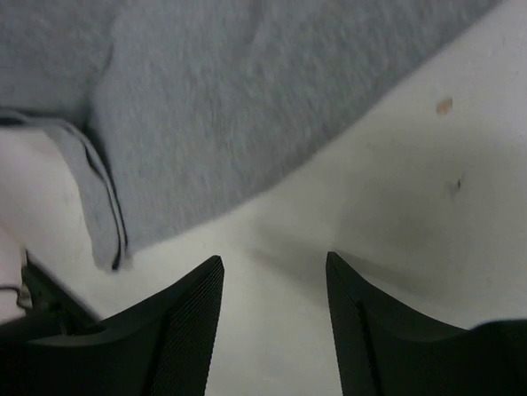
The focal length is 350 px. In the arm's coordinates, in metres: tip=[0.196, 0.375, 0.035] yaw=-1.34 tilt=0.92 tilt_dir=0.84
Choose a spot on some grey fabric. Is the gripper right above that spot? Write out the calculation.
Grey fabric: pixel (217, 95)
Going straight down, the gripper lands at: (298, 251)
Error right in the picture ≈ -0.046 m
Error up in the picture ≈ 0.076 m
Picture right, in the arm's axes = (cos(yaw), sin(yaw)) = (cos(-1.34), sin(-1.34)) = (0.229, -0.973)
Picture up, in the arm's axes = (-sin(yaw), cos(yaw)) = (0.973, 0.229)
Move = error right × picture right + error up × picture up = -0.046 × (0.229, -0.973) + 0.076 × (0.973, 0.229) = (0.063, 0.062) m
Goal = tip + move = (0.196, 0.375) + (0.063, 0.062) = (0.259, 0.437) m
Length of the move = √(0.063² + 0.062²) = 0.088 m
Lined up (within 0.02 m)? 0.088 ≥ 0.02, so no
